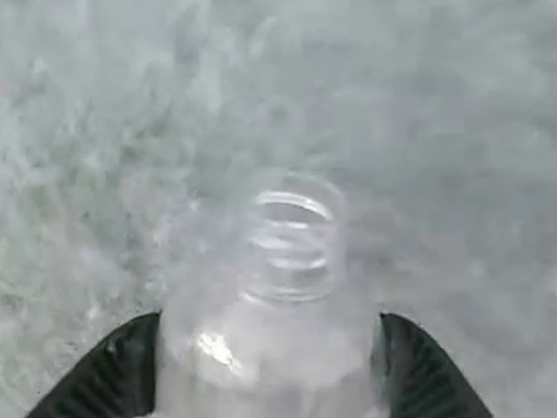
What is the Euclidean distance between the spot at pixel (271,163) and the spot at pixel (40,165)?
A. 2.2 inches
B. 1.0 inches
A.
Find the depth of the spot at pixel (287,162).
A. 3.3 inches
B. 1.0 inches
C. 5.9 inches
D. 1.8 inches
C.
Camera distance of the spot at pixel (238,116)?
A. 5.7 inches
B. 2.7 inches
A.
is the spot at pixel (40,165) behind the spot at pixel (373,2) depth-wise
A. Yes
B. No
A.
